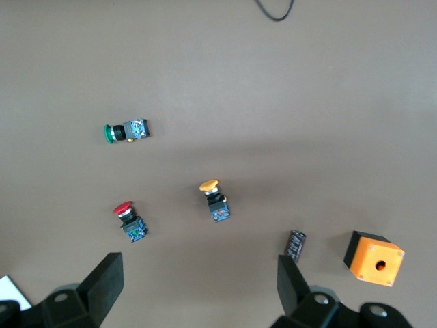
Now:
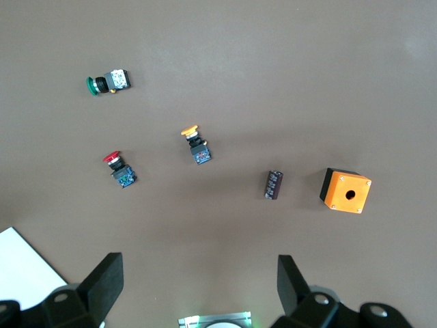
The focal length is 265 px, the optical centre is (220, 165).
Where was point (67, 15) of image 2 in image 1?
[91, 61]
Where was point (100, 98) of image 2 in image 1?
[116, 145]
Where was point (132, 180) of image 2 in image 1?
[143, 234]
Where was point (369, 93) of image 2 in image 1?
[401, 156]
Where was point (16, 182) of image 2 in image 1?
[17, 227]
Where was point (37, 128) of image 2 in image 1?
[46, 172]
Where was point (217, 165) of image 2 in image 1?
[236, 222]
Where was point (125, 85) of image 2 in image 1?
[144, 135]
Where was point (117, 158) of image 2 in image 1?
[129, 210]
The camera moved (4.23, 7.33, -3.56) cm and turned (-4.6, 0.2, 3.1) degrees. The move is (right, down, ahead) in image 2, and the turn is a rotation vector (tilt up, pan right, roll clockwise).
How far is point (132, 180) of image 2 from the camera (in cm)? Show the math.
In image 1: (143, 234)
Lens distortion: small
With the camera's turn undone = (143, 234) rotated by (4.6, -0.2, -3.1) degrees = (147, 216)
Disparity in y = 216 - 180 = 36 px
Pixels from centre = 216 - 165 = 51 px
Depth = (focal length * move down - pixels from centre * move ahead) / disparity = (265 * 7.33 - 51 * (-3.56)) / 36 = (1942.45 - (-181.56)) / 36 = 2124.01 / 36 = 59.0 cm
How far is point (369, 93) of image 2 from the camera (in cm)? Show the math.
In image 1: (401, 156)
Lens distortion: small
With the camera's turn undone = (401, 156) rotated by (4.6, -0.2, -3.1) degrees = (400, 125)
Disparity in y = 125 - 93 = 32 px
Pixels from centre = 125 - 165 = -40 px
Depth = (focal length * move down - pixels from centre * move ahead) / disparity = (265 * 7.33 - (-40) * (-3.56)) / 32 = (1942.45 - 142.4) / 32 = 1800.05 / 32 = 56.3 cm
